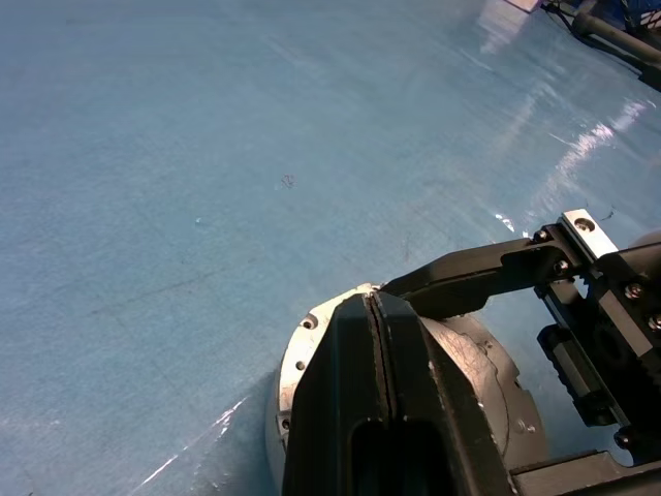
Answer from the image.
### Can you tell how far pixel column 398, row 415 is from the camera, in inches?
Pixel column 398, row 415 sits about 2.4 inches away.

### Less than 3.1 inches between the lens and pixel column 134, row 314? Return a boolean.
false

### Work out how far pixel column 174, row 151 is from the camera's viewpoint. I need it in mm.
Around 236 millimeters.

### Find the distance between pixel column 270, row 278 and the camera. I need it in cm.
Approximately 20.0 centimeters.

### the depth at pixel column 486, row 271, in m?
About 0.141 meters.

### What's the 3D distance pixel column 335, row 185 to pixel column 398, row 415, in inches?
The distance is about 8.4 inches.

